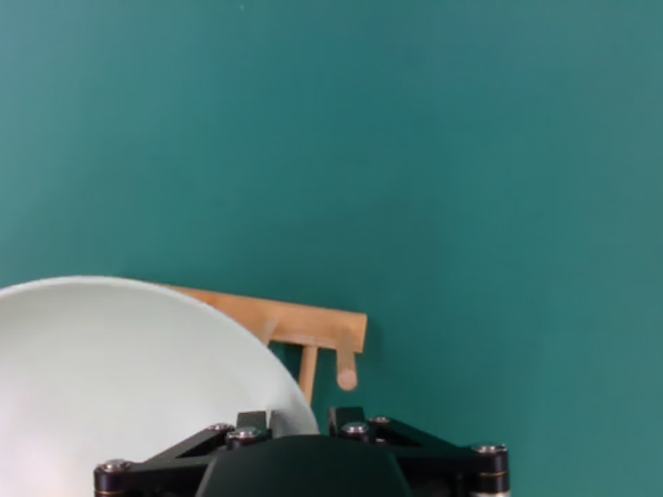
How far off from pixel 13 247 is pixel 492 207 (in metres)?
0.292

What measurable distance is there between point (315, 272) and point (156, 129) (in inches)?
5.06

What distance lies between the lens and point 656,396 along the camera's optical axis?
1.263ft

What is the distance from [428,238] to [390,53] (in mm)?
111

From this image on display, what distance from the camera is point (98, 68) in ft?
1.209

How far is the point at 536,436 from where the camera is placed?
0.387 meters

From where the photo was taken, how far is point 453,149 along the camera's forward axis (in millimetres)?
373

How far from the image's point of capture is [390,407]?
386 mm

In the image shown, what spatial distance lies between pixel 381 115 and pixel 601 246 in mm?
152

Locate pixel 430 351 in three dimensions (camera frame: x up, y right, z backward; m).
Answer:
(-0.063, 0.060, -0.383)

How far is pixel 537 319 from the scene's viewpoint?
381mm

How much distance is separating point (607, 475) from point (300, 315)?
214mm

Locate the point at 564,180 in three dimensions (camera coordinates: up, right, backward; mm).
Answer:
(40, 137, -374)

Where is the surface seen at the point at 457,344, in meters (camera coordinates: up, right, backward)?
(-0.058, 0.077, -0.382)

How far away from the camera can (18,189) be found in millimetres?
374

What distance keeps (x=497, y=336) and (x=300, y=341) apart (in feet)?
0.395

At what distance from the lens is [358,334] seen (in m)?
0.365

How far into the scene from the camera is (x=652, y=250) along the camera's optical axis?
1.238 feet
